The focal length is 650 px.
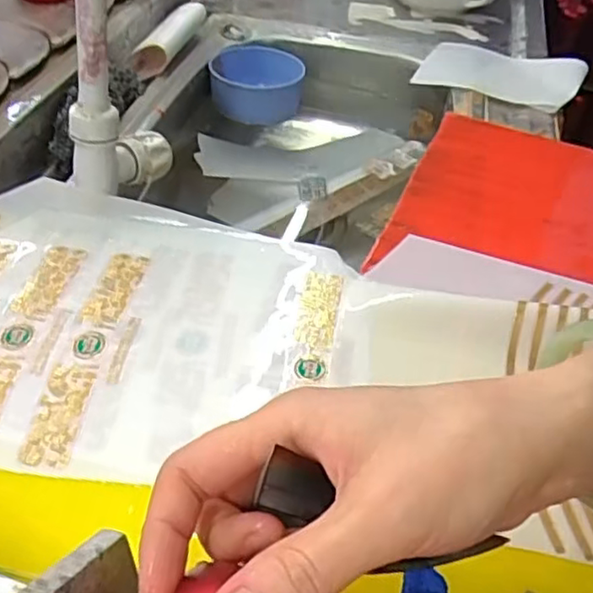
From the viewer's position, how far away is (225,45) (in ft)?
2.564

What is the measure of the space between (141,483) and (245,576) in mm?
188

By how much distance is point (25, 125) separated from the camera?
0.568 meters

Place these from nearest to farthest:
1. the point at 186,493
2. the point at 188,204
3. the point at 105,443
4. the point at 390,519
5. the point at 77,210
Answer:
the point at 390,519 < the point at 186,493 < the point at 105,443 < the point at 77,210 < the point at 188,204

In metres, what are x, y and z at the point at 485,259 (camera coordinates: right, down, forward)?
(0.147, -0.029, 0.509)

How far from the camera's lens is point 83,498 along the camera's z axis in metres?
0.353

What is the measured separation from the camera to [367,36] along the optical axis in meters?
0.812

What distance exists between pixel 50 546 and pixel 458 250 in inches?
13.70

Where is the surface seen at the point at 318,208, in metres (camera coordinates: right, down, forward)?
(0.023, -0.090, 0.670)

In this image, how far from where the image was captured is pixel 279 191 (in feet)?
2.267

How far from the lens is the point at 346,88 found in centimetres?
82.6

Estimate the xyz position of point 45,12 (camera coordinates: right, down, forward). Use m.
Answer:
(-0.281, -0.318, 0.725)

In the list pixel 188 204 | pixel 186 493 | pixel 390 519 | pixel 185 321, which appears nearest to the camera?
pixel 390 519

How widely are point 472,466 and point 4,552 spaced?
0.256 meters

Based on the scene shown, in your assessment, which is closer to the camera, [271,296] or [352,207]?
[271,296]

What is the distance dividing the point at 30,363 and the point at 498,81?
59.7 centimetres

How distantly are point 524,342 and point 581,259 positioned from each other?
0.473 ft

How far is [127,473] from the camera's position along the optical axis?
364 millimetres

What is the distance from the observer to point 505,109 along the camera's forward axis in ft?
2.323

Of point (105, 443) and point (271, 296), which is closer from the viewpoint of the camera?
point (105, 443)

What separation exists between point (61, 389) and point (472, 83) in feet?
1.886

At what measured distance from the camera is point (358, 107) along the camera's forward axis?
2.767 feet

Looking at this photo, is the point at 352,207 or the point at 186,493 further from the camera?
the point at 352,207
